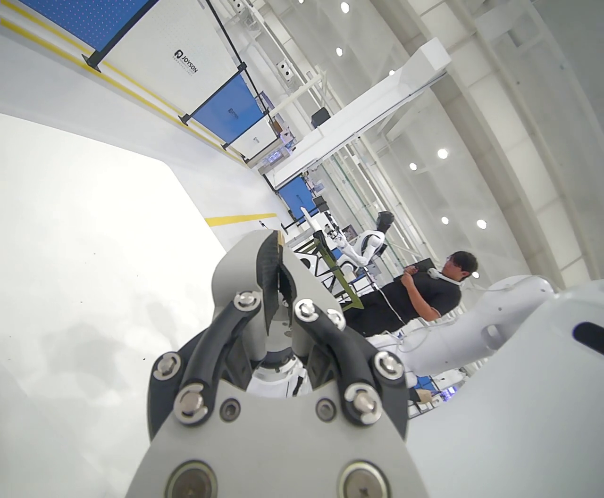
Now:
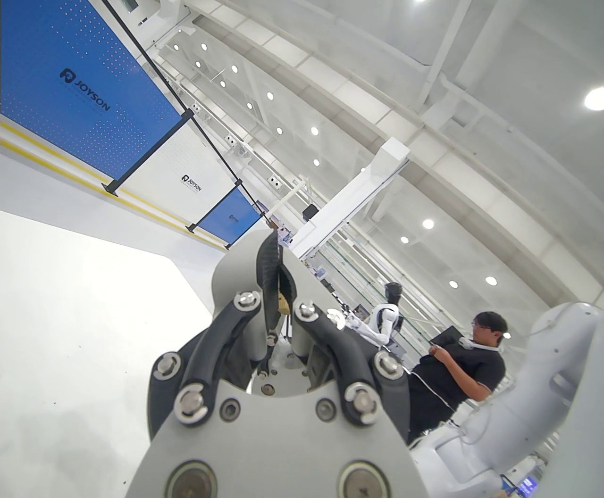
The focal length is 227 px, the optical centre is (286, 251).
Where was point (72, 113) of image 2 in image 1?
out of view
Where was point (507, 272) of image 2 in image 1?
[500, 219]
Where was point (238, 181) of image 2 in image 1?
[241, 65]
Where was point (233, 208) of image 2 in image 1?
[233, 100]
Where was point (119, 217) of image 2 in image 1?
[105, 99]
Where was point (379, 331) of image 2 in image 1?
[361, 254]
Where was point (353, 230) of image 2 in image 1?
[363, 147]
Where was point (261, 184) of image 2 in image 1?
[269, 70]
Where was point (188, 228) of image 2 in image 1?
[182, 119]
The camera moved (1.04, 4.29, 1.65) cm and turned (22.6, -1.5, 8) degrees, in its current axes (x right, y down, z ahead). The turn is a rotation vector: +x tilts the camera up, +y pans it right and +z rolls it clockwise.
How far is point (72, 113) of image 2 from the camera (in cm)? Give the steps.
In image 1: out of view, so can't triangulate
Depth by eye ≈ 158.3 cm
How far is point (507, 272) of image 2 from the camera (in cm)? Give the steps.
In image 1: (500, 219)
Lens distortion: too large to triangulate
Depth by eye ≈ 590.6 cm
